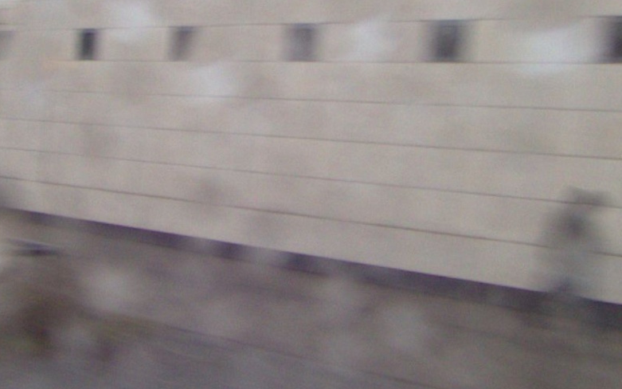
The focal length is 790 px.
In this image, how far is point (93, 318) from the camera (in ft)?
20.6

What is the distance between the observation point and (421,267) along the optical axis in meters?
11.8

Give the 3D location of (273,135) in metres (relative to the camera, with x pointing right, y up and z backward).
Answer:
(-0.64, 0.94, -13.09)

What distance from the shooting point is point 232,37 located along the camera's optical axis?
1353 cm

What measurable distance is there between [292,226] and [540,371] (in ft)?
20.5

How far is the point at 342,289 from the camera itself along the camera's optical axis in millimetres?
10737

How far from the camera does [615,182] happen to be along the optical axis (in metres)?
10.7

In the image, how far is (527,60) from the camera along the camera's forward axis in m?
11.3

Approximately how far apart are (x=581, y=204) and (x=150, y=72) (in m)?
8.12

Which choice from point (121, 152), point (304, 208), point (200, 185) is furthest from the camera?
point (121, 152)

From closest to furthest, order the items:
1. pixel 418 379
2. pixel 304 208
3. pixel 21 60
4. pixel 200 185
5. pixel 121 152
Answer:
1. pixel 418 379
2. pixel 304 208
3. pixel 200 185
4. pixel 121 152
5. pixel 21 60

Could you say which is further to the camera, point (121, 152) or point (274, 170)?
point (121, 152)

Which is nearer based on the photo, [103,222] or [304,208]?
[304,208]

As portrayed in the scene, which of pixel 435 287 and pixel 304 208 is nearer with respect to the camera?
pixel 435 287

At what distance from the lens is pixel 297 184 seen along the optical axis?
12872 mm

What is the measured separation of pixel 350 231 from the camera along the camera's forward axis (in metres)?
12.4

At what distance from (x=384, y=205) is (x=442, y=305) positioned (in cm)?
218

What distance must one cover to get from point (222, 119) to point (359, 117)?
254 centimetres

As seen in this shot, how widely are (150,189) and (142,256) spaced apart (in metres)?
2.76

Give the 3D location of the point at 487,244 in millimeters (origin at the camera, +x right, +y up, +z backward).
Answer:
(2457, -681, -11388)

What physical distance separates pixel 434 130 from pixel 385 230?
162 centimetres

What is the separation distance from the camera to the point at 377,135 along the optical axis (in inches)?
482

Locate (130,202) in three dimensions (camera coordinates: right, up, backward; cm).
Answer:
(-339, -13, -1442)
